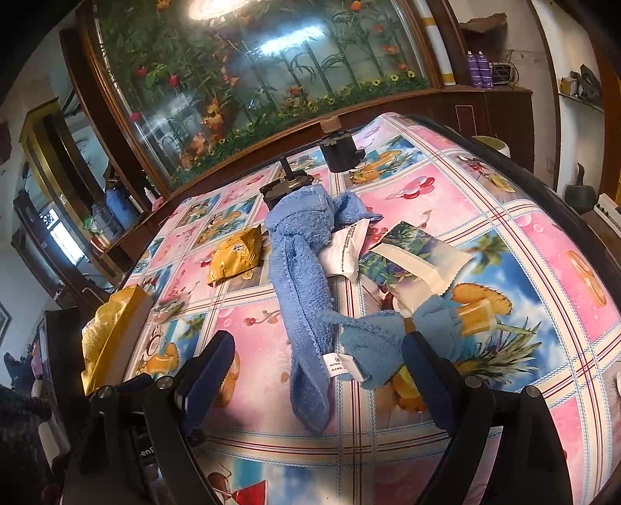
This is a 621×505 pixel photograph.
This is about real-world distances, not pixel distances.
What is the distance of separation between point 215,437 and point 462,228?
0.870ft

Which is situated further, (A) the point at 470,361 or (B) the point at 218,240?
(B) the point at 218,240

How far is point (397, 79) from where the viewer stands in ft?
3.046

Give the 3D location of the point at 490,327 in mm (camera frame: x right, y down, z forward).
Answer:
(111, 38, 120)

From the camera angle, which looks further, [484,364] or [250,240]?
[250,240]

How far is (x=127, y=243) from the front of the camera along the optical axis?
1.381m

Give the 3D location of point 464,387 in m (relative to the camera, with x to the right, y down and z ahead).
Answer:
(0.050, 0.041, 0.062)

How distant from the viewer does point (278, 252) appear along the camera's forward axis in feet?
0.655

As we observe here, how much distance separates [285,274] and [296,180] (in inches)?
4.96

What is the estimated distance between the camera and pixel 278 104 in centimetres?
107.5

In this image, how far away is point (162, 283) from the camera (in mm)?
362

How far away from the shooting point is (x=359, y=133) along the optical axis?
51.2 cm

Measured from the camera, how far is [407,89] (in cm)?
95.3

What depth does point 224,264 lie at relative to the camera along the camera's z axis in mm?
261

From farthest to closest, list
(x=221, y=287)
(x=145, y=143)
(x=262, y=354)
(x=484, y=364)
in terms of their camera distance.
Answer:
(x=145, y=143) > (x=221, y=287) > (x=262, y=354) > (x=484, y=364)

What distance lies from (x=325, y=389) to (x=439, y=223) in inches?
6.83

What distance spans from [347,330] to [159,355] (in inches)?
9.42
